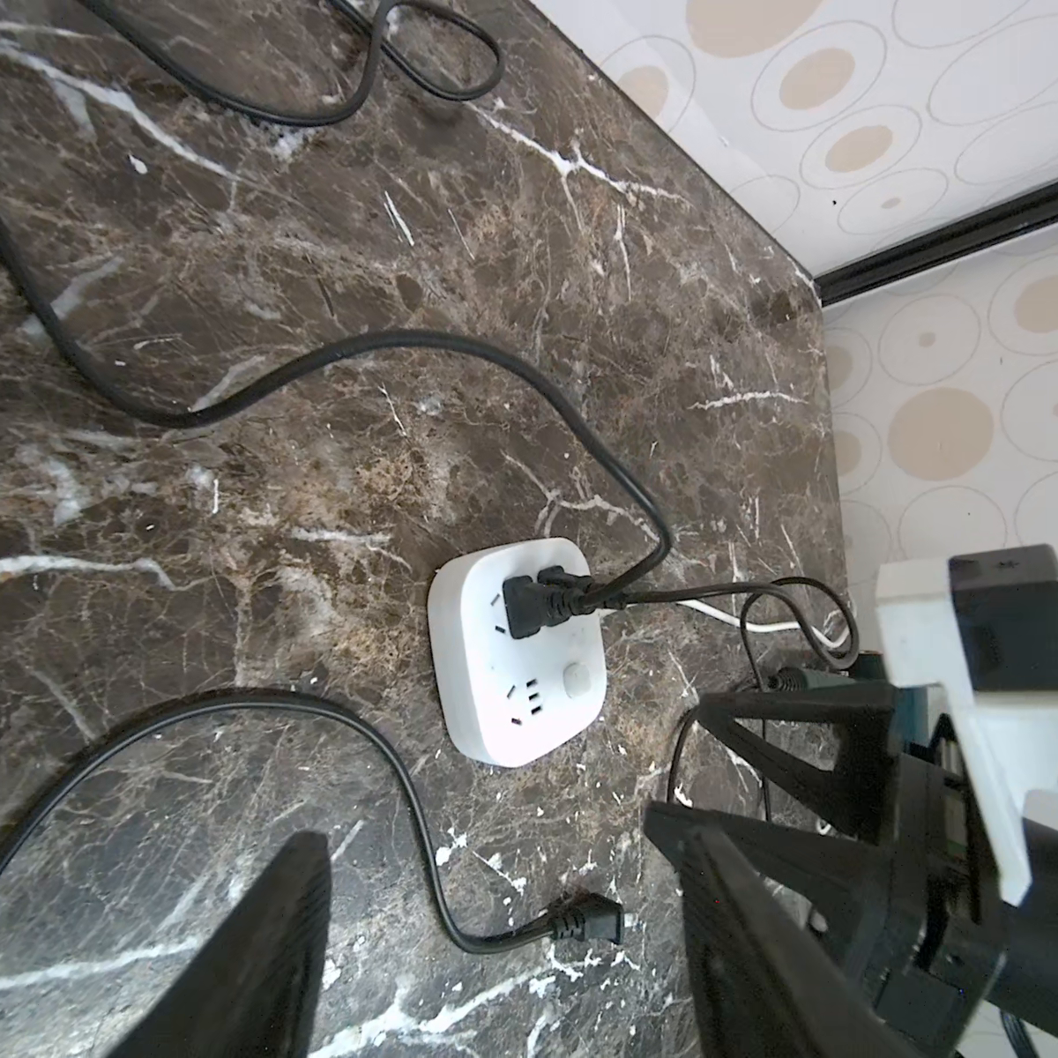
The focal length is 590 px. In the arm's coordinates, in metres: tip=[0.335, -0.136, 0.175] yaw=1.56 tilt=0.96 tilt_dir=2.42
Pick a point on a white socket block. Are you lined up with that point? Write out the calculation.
White socket block: at (518, 689)
Spot straight below the gripper: (190, 750)
Gap right in the image ≈ 0.137 m
Gap up in the image ≈ 0.016 m
Image right, in the arm's axes = (cos(yaw), sin(yaw)) = (cos(1.56), sin(1.56)) = (0.011, 1.000)
Image up, in the arm's axes = (-sin(yaw), cos(yaw)) = (-1.000, 0.011)
Move = gap right · image right + gap up · image up = 0.137 · (0.011, 1.000) + 0.016 · (-1.000, 0.011) = (-0.014, 0.137) m
Goal = tip + move = (0.335, -0.136) + (-0.014, 0.137) = (0.321, 0.001) m
Length of the move = √((-0.014)² + 0.137²) = 0.138 m
Lined up (within 0.02 m)? 0.138 ≥ 0.02, so no
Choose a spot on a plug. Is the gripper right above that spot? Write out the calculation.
Plug: at (589, 920)
Spot straight below the gripper: (190, 750)
Gap right in the image ≈ 0.205 m
Gap up in the image ≈ -0.100 m
Image right, in the arm's axes = (cos(yaw), sin(yaw)) = (cos(1.56), sin(1.56)) = (0.011, 1.000)
Image up, in the arm's axes = (-sin(yaw), cos(yaw)) = (-1.000, 0.011)
Move = gap right · image right + gap up · image up = 0.205 · (0.011, 1.000) + (-0.100) · (-1.000, 0.011) = (0.102, 0.204) m
Goal = tip + move = (0.335, -0.136) + (0.102, 0.204) = (0.437, 0.068) m
Length of the move = √(0.102² + 0.204²) = 0.228 m
Lined up (within 0.02 m)? 0.228 ≥ 0.02, so no
